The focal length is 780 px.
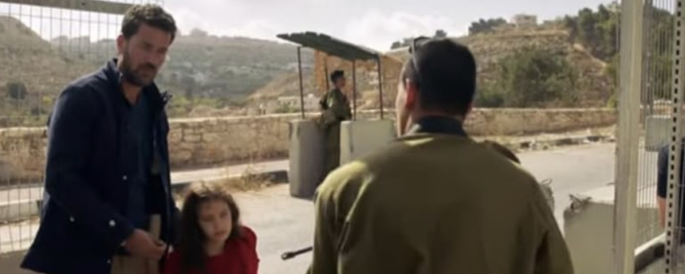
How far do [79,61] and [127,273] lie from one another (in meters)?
1.77

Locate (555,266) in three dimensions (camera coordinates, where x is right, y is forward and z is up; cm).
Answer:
(53, 191, -32)

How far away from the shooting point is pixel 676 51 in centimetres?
282

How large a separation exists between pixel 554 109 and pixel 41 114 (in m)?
23.8

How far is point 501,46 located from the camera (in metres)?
50.4

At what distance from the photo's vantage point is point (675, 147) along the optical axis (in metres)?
2.87

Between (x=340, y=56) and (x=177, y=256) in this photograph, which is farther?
(x=340, y=56)

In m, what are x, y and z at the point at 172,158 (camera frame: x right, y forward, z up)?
(-3.31, 15.41, -0.43)

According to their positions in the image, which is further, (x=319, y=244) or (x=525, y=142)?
(x=525, y=142)

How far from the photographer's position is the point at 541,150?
18518mm

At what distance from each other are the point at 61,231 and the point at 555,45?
49.7m

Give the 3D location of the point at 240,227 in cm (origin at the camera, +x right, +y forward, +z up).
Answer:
(-44, 339, -39)

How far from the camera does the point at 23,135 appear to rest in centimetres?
482

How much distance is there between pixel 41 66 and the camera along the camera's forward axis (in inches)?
170

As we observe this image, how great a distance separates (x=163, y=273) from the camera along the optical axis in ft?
10.4

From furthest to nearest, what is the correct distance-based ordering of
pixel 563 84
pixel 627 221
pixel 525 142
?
pixel 563 84 > pixel 525 142 > pixel 627 221

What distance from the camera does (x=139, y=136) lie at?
9.92ft

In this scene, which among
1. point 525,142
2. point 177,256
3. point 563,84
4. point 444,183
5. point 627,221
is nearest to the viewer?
point 444,183

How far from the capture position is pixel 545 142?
791 inches

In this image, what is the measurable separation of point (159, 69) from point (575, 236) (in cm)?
286

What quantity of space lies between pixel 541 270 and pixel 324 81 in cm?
1275

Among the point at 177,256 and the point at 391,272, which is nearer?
the point at 391,272

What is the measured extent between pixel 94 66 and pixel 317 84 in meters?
11.6
